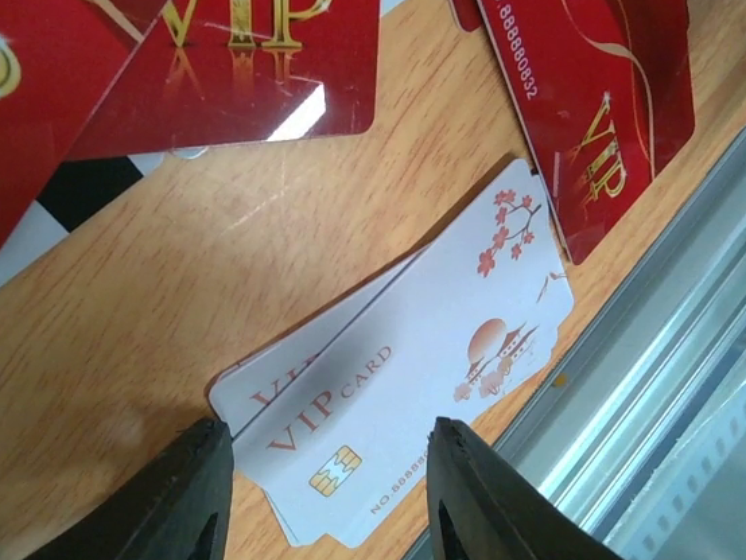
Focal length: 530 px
Question: Suppose a straight sweep across the picture passes the red VIP card near 263,49 and then the red credit card near 586,16. Does it end on the right or left side?
Answer: Right

Question: Which horizontal direction in the image must a gripper holding the red VIP card near 263,49 go to deliver it to the red credit card near 586,16, left or right?
Answer: Right

